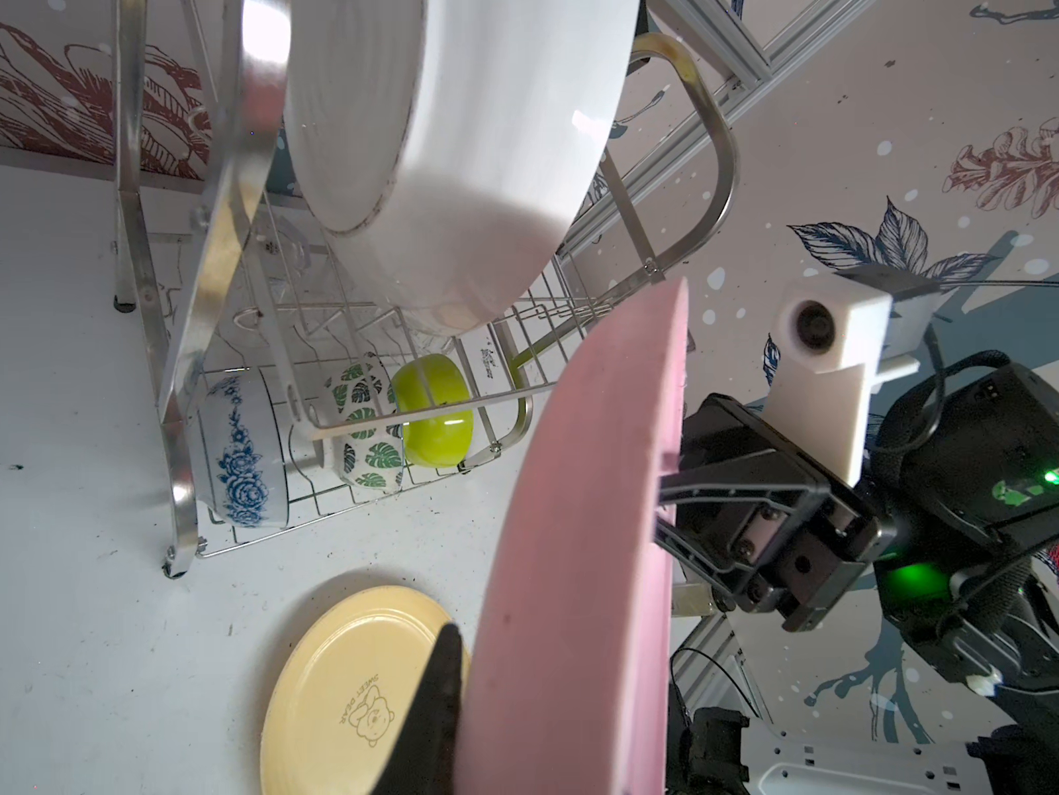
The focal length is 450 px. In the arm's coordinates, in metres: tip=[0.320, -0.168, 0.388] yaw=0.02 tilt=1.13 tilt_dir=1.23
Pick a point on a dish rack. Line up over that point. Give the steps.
Dish rack: at (188, 313)
Spot straight below the gripper: (196, 672)
Gap right in the picture ≈ -0.076 m
Gap up in the picture ≈ 0.111 m
Picture right, in the arm's axes = (cos(yaw), sin(yaw)) = (cos(0.02), sin(0.02)) = (1.000, 0.020)
Picture up, in the arm's axes = (-sin(yaw), cos(yaw)) = (-0.020, 1.000)
Move = gap right * picture right + gap up * picture up = -0.076 * (1.000, 0.020) + 0.111 * (-0.020, 1.000) = (-0.078, 0.109) m
Goal = tip + move = (0.320, -0.168) + (-0.078, 0.109) = (0.242, -0.059) m
Length of the move = sqrt((-0.078)^2 + 0.109^2) = 0.134 m
Already lined up (within 0.02 m)? 0.134 >= 0.02, so no
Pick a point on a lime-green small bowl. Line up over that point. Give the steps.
Lime-green small bowl: at (435, 440)
Spot straight below the gripper: (196, 672)
Gap right in the picture ≈ 0.127 m
Gap up in the picture ≈ 0.172 m
Picture right, in the arm's axes = (cos(yaw), sin(yaw)) = (cos(0.02), sin(0.02)) = (1.000, 0.020)
Picture up, in the arm's axes = (-sin(yaw), cos(yaw)) = (-0.020, 1.000)
Move = gap right * picture right + gap up * picture up = 0.127 * (1.000, 0.020) + 0.172 * (-0.020, 1.000) = (0.124, 0.175) m
Goal = tip + move = (0.320, -0.168) + (0.124, 0.175) = (0.444, 0.007) m
Length of the move = sqrt(0.124^2 + 0.175^2) = 0.214 m
Already lined up (within 0.02 m)? 0.214 >= 0.02, so no
